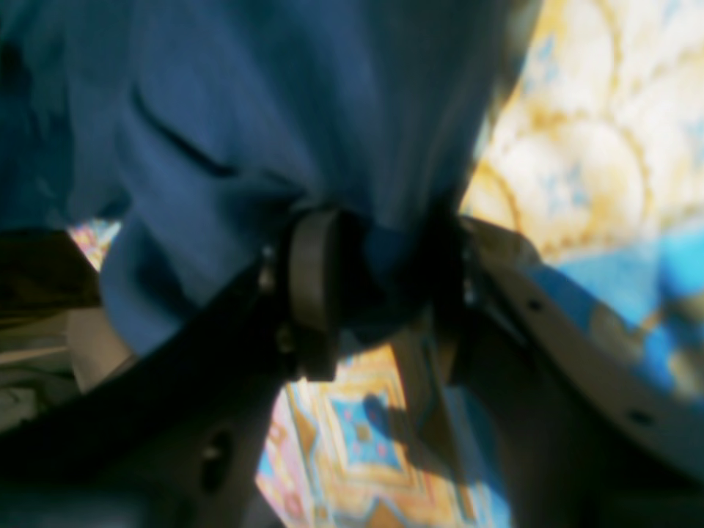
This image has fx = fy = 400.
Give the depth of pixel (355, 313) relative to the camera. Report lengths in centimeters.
Around 10.1 cm.
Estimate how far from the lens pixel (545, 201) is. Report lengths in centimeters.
It's 9.3 cm away.
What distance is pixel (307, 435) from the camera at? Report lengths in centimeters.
Roughly 17.3 cm.
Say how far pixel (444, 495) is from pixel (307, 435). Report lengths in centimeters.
It's about 6.6 cm.
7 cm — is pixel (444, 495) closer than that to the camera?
no
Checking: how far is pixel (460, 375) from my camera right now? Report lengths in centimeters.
Around 9.1 cm.
